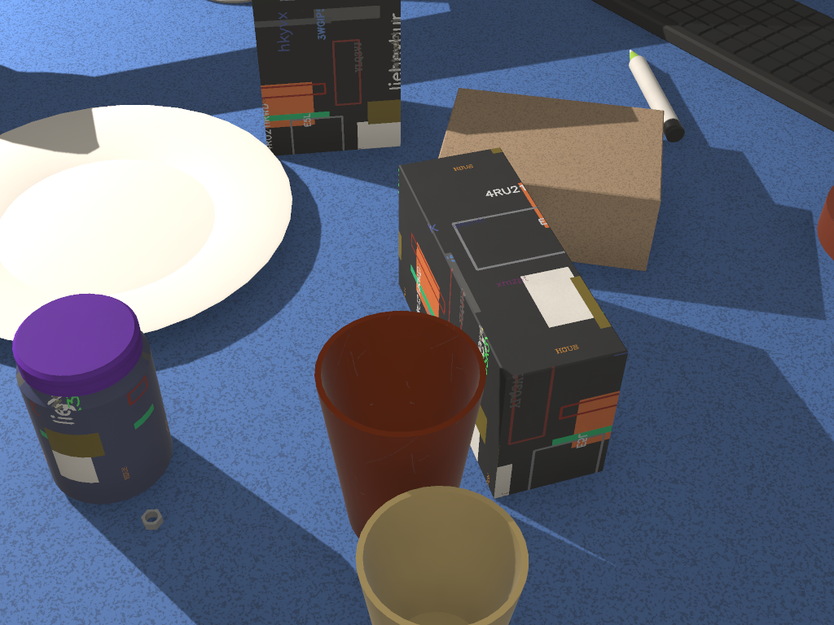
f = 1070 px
Work out how far the plate @ (135, 211) is from the camera's viewpoint. Use cm. A rough figure will do. Number only. 75
In the actual world, the marker @ (656, 96) is how far from the cup @ (398, 395)? Use cm. A rough figure will do. Number only. 41
What is the distance between the camera and the cup @ (398, 395)? Use cm. A rough figure will do. Number only. 56
What's the camera-distance offset of point (736, 72) beyond the box @ (513, 316)? Use cm. A rough figure will do. Number only. 34
